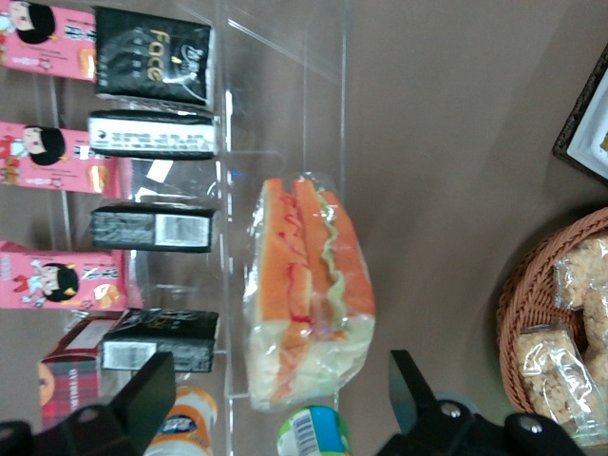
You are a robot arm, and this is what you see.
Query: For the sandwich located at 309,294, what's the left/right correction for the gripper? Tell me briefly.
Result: Something like 10 mm to the right.
